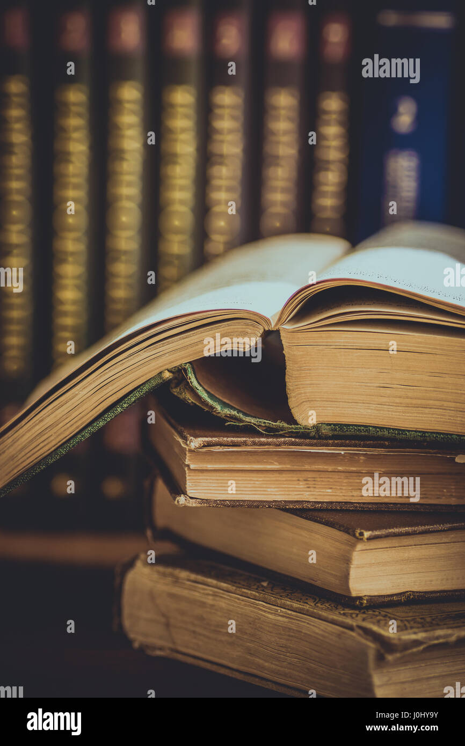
- I need to know if the book spine @ (x=72, y=191) is closer than 1000 mm to the camera. (yes/no)
= Yes
- What distance separates pixel (x=179, y=99) from the camera, in millimeters? Leave out the unit.
= 520
- Is pixel (x=90, y=155) nearer the camera than pixel (x=215, y=589) is? (yes/no)
= No
- Pixel (x=179, y=99) and the book spine @ (x=72, y=191): distance, in millimeters? Leave out the unit.
= 75
- please estimate depth for pixel (x=265, y=22)
I need it in millimeters. Leave out the unit.
= 517
